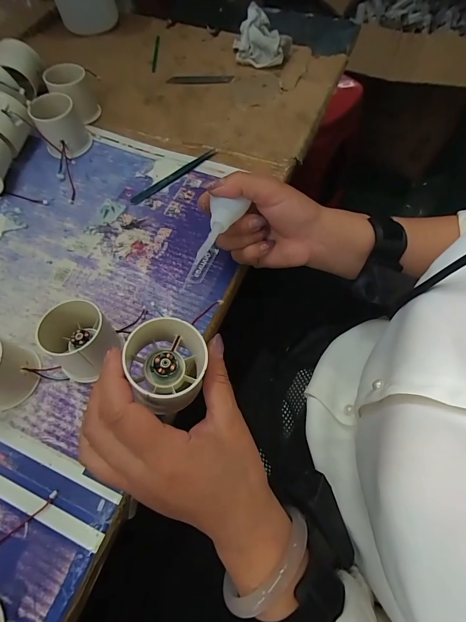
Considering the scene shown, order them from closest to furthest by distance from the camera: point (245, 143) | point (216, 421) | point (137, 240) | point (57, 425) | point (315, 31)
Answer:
point (216, 421), point (57, 425), point (137, 240), point (245, 143), point (315, 31)

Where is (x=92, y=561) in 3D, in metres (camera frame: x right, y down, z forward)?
(-0.099, 0.177, 0.227)

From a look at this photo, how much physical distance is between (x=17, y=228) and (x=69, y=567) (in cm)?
32.5

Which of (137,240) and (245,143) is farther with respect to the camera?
(245,143)

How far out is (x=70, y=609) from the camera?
217 millimetres

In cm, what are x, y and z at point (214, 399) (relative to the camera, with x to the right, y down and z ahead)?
(-1.2, 5.8, 21.0)

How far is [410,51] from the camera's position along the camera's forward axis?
1.027 meters

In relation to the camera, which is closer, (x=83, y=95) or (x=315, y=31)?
(x=83, y=95)

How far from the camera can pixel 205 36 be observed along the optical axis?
0.546 metres

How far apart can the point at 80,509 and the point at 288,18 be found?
0.758 m

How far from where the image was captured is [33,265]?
0.337 meters

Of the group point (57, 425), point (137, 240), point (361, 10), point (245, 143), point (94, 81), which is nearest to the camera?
point (57, 425)

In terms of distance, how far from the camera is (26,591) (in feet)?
0.721

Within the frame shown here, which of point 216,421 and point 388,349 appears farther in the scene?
point 388,349

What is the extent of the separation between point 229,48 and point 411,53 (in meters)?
0.852

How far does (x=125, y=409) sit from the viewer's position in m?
0.176

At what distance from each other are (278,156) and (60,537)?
1.436 feet

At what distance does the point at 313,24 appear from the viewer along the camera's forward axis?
1.826ft

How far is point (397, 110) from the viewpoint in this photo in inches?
43.22

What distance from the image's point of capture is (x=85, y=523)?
9.31 inches

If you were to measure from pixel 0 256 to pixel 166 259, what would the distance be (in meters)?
0.177

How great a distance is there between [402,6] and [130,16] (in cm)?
123.7

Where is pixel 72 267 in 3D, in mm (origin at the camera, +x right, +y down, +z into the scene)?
(-168, -45, 336)
